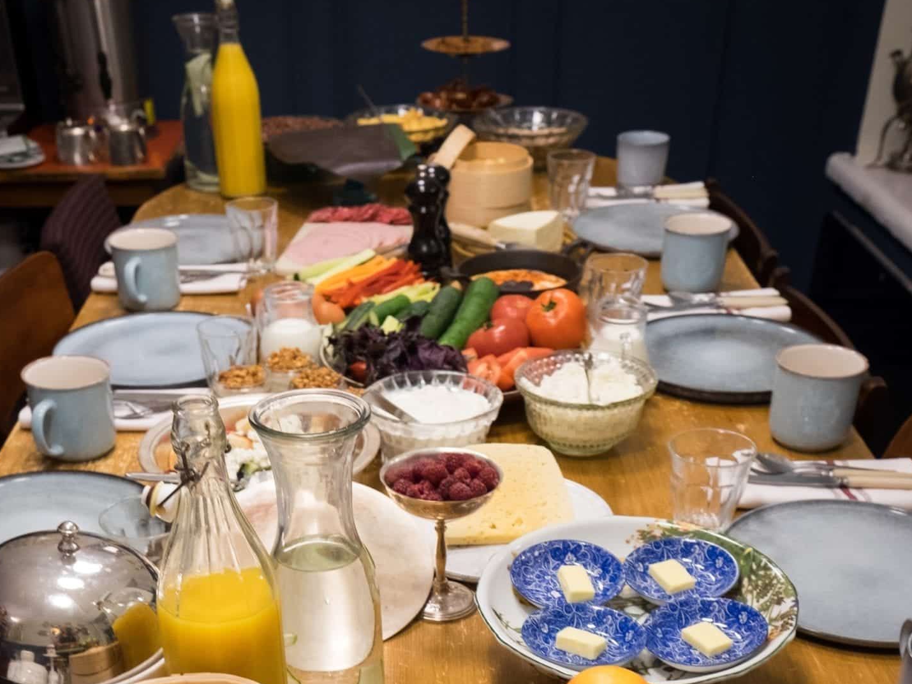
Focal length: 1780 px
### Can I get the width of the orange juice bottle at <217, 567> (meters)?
0.08 metres.

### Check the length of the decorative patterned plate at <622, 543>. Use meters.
0.26 metres.

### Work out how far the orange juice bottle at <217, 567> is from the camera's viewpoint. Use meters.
1.25 metres.

